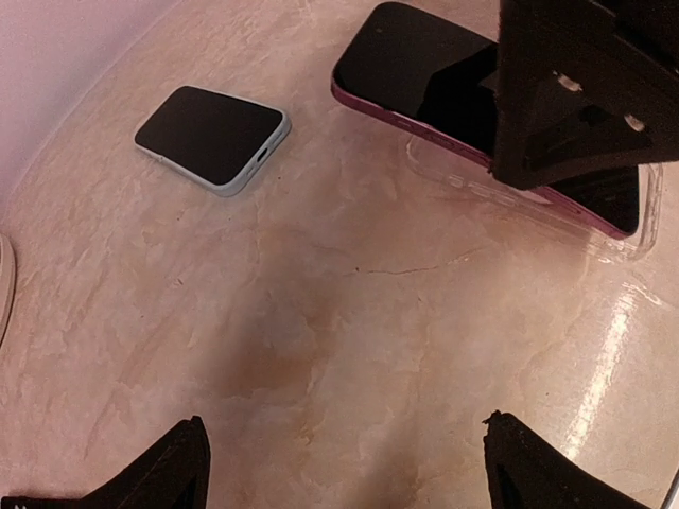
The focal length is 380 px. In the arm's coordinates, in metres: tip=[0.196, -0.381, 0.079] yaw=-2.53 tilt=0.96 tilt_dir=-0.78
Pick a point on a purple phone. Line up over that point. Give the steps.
Purple phone: pixel (414, 71)
Where the gripper would land: (384, 436)
Error right in the image ≈ 0.035 m
Error up in the image ≈ 0.127 m
Image right, in the arm's axes = (cos(yaw), sin(yaw)) = (cos(-2.53), sin(-2.53)) = (-0.819, -0.574)
Image up, in the arm's axes = (-sin(yaw), cos(yaw)) = (0.574, -0.819)
Move = error right · image right + error up · image up = 0.035 · (-0.819, -0.574) + 0.127 · (0.574, -0.819) = (0.044, -0.124) m
New position = tip + move = (0.196, -0.381) + (0.044, -0.124) = (0.240, -0.505) m
Length of the move = √(0.044² + (-0.124)²) = 0.132 m
Lined up to begin with (within 0.02 m)? 0.132 ≥ 0.02, so no
